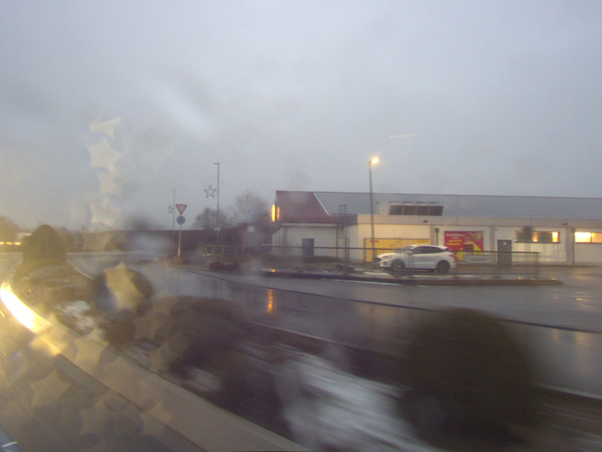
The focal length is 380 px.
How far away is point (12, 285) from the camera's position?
10121 millimetres

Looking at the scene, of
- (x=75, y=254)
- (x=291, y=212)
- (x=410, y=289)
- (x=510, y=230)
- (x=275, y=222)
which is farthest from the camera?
(x=275, y=222)

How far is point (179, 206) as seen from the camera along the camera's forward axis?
84.0ft

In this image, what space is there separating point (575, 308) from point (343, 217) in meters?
26.2

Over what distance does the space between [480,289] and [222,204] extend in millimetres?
24586

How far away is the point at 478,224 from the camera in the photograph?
33051 mm

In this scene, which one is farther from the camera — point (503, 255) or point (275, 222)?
point (275, 222)

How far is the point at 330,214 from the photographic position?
3993cm

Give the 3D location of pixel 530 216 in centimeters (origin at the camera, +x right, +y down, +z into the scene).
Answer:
(1970, -82, 3370)

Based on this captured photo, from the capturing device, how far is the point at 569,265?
3363cm

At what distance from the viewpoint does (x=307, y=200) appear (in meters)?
46.2

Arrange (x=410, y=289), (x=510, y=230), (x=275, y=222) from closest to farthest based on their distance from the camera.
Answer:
1. (x=410, y=289)
2. (x=510, y=230)
3. (x=275, y=222)

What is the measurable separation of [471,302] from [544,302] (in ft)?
16.3

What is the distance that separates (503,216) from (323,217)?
1600 centimetres

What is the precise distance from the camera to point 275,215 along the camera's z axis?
1882 inches

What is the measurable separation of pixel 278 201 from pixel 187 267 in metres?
24.9

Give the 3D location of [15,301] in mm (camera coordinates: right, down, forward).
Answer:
(-6110, 1579, 7668)

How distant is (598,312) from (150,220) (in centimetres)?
2346

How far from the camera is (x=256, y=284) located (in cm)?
1320

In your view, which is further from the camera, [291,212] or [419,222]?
[291,212]

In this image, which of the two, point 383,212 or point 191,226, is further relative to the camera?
point 383,212

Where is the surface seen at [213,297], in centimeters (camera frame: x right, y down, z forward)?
(-802, 633, 3391)

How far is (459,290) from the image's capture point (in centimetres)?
1483
